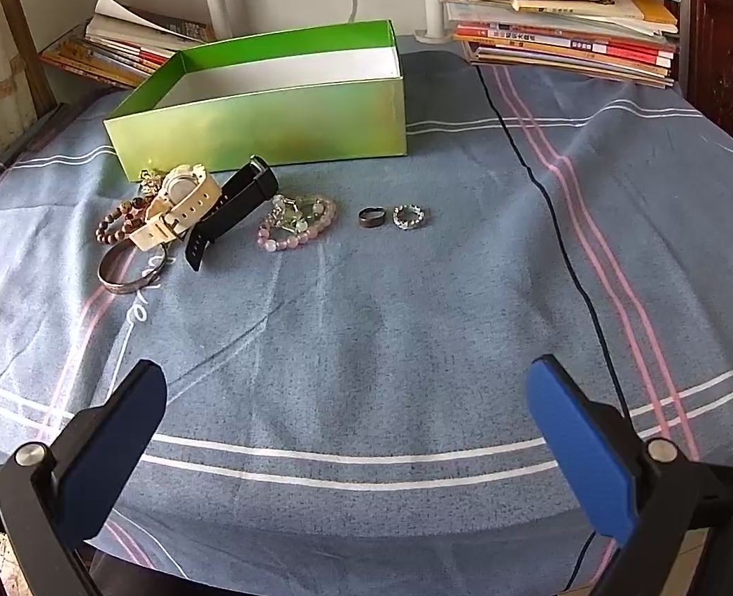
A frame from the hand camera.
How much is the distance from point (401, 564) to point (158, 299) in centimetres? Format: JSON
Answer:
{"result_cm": 22.2}
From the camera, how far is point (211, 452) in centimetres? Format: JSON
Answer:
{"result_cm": 20.0}
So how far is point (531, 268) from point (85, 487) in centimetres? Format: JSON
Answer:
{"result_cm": 25.8}
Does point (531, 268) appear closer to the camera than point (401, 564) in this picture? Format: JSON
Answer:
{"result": false}
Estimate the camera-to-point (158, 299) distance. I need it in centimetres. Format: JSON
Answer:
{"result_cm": 27.1}
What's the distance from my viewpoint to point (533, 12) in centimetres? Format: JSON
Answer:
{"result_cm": 38.9}
